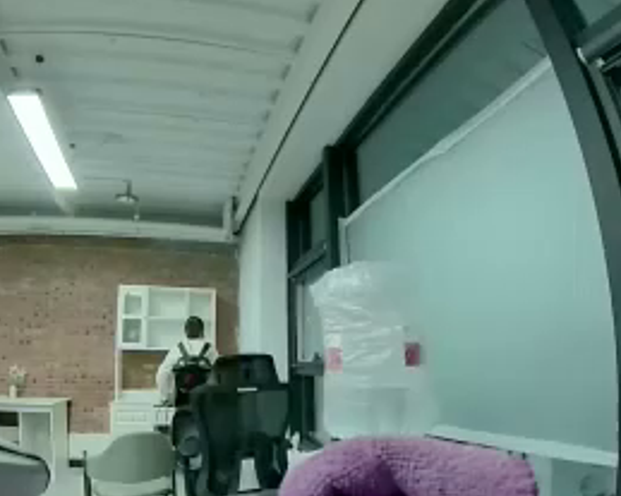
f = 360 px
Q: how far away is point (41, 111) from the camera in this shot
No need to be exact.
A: 182 centimeters
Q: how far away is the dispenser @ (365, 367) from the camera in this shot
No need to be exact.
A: 78 centimeters
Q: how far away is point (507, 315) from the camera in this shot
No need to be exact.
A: 113 centimeters
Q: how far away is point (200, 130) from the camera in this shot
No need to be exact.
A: 278 centimeters
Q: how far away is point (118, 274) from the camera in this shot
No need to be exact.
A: 359 centimeters
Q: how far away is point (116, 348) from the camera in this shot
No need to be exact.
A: 334 centimeters
